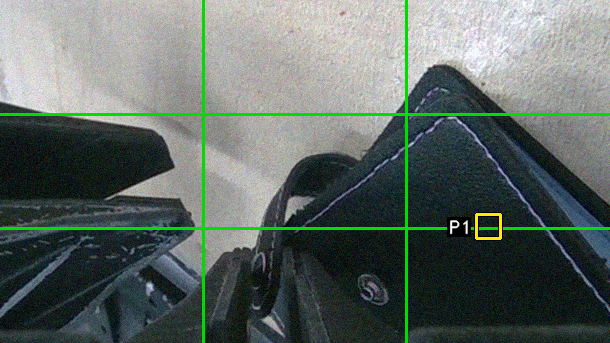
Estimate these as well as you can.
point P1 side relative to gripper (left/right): right
